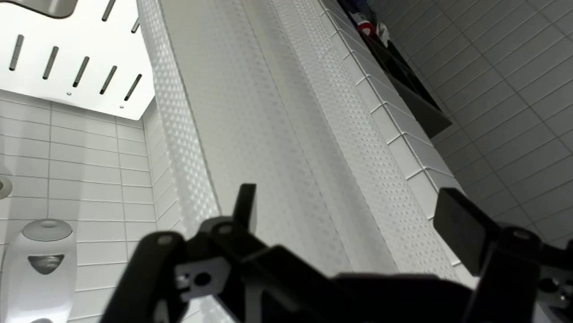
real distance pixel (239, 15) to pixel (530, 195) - 52.8 inches
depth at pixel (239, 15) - 12.3 inches
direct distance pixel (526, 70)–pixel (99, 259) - 67.0 inches
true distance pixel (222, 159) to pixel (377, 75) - 22.0 inches
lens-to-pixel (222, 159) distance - 9.2 inches
